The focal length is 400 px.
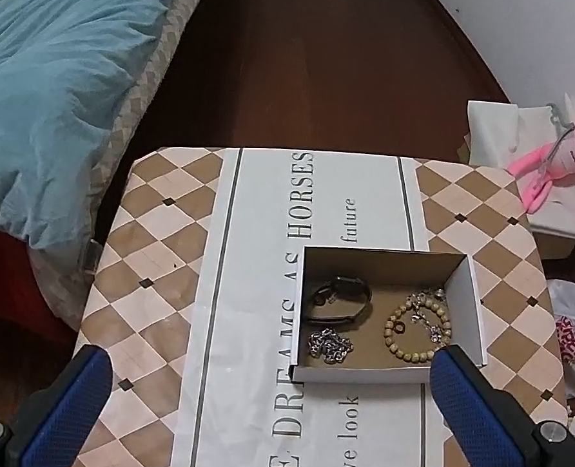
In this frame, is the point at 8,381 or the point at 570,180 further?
the point at 570,180

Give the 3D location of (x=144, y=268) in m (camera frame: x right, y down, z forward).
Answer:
(-0.167, 0.041, 0.441)

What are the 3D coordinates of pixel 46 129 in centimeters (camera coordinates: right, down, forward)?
(-29.5, -12.9, 41.0)

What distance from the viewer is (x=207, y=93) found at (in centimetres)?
132.4

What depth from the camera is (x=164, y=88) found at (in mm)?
1340

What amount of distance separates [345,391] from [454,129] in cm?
114.3

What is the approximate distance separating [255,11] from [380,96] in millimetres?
849

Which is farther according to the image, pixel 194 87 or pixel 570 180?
pixel 194 87

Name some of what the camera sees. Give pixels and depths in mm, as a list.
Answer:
- worktop [163,312]: 412 mm

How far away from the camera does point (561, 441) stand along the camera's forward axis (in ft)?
0.207

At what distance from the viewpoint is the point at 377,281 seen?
42.5cm

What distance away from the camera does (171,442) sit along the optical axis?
0.335 meters

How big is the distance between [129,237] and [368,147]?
88.6 cm

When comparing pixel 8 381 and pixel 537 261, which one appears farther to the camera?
pixel 8 381

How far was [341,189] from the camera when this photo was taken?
509 millimetres

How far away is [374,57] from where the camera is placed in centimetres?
147.0

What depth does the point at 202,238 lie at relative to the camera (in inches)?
18.34

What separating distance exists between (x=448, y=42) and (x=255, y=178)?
1.581 m
